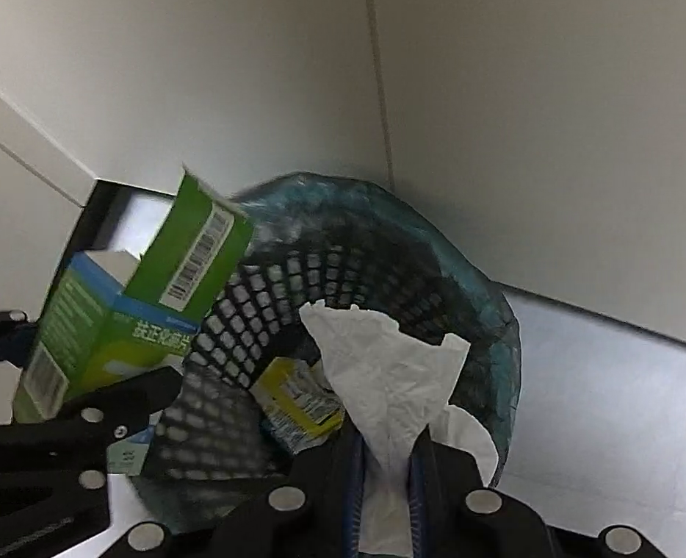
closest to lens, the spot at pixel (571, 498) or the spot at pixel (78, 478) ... The spot at pixel (78, 478)
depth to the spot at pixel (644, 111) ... 15.2 cm
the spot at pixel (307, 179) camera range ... 30.1 cm
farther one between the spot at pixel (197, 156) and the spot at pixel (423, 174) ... The spot at pixel (197, 156)
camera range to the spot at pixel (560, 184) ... 23.1 cm
